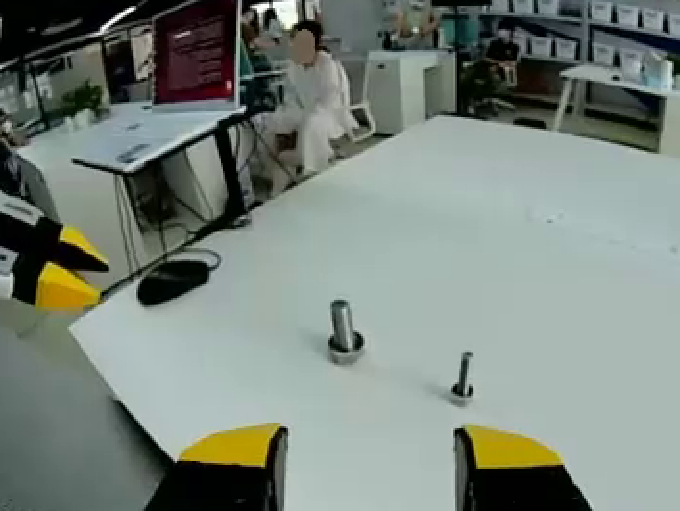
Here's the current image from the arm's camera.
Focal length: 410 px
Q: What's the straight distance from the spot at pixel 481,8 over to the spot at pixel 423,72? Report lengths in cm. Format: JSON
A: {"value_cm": 218.8}
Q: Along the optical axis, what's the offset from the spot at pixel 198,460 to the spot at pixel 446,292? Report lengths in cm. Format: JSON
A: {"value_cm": 39.9}
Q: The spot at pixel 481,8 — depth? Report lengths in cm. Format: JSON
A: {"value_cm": 465.4}
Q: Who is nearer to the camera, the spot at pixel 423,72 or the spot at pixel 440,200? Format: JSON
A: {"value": "spot at pixel 440,200"}
